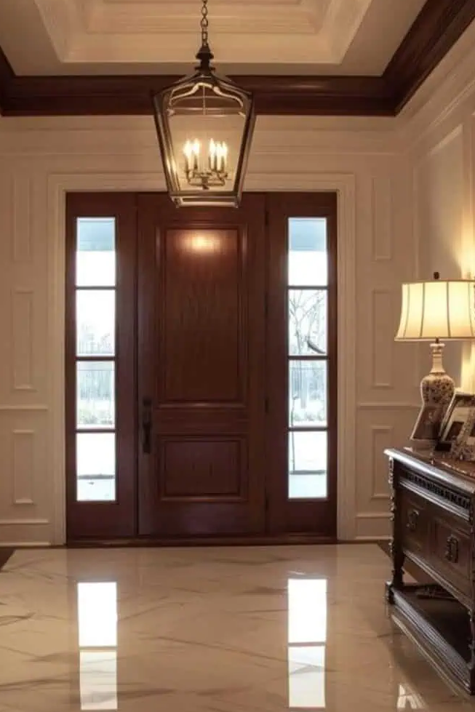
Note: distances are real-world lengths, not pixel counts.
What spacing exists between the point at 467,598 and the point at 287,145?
12.0 feet

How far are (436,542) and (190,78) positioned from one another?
7.23ft

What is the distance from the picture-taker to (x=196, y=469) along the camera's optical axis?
250 inches

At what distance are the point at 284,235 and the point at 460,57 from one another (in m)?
1.81

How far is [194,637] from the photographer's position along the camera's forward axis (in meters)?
4.16

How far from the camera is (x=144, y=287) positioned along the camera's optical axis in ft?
20.6

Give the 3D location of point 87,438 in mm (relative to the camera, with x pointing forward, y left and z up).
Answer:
(6285, 1005, -556)

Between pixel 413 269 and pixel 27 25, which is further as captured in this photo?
pixel 413 269

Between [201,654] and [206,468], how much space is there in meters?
2.49

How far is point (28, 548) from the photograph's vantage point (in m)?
6.10

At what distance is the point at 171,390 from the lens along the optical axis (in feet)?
20.7

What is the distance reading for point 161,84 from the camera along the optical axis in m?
5.92

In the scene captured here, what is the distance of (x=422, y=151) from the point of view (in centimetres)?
601

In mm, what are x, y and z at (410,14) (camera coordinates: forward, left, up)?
(4870, -870, 1713)

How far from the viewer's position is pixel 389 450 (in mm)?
4754

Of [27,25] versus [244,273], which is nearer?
[27,25]

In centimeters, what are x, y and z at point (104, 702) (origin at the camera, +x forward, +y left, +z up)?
(335, 48, -126)

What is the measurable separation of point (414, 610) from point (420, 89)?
3.03 metres

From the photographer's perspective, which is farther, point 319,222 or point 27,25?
point 319,222

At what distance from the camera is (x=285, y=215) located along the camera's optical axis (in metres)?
6.37

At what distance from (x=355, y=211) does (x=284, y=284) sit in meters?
0.67
